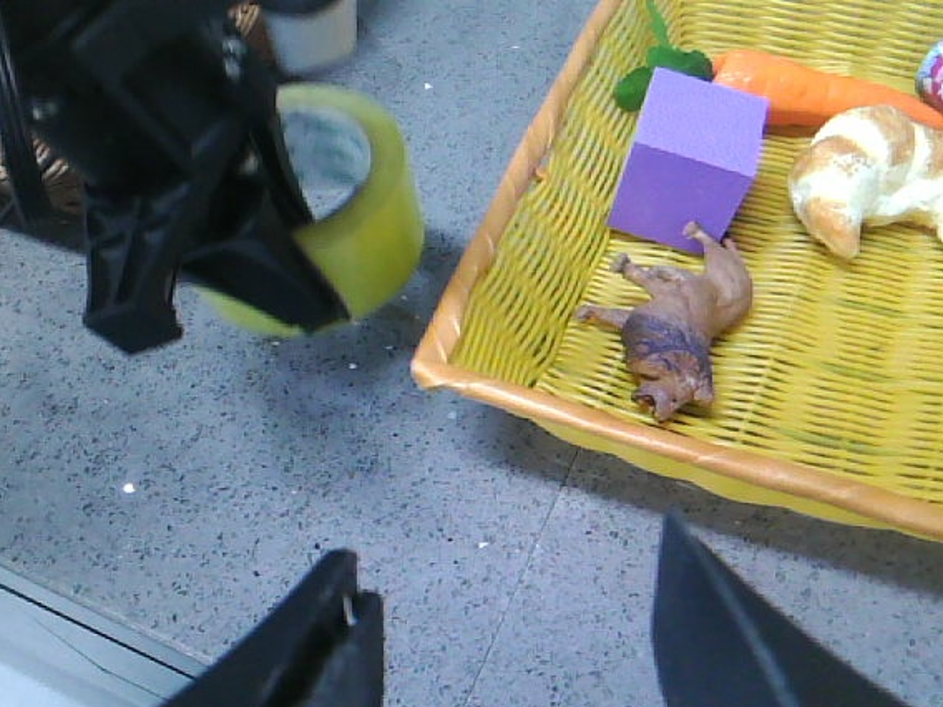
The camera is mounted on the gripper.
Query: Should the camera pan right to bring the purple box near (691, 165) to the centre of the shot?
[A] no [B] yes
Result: B
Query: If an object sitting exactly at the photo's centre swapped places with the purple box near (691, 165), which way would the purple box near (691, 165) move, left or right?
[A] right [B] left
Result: B
